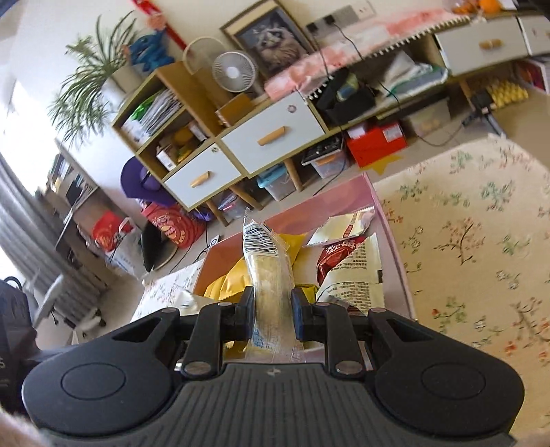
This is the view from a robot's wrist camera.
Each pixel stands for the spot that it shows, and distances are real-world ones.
Prompt: What is the distance between the spot at (274, 298) and the spot at (189, 191), measured point to point?
Response: 111.9 cm

Prompt: Estimate depth: the spot at (294, 198).
Response: 111.1 cm

Prompt: The spot at (356, 192) — depth?
Response: 29.5 cm

Prompt: Find the distance between the spot at (382, 287) and the camera.
Response: 17.4 cm

Prompt: Estimate how far from the lens the spot at (189, 191) is.
Response: 115.1 cm

Prompt: What's the spatial distance between the spot at (356, 192) and the spot at (155, 52)?
Response: 115.9 cm

Prompt: Could you work out the distance between the spot at (382, 287) and the spot at (294, 198)?
Response: 95.8 cm

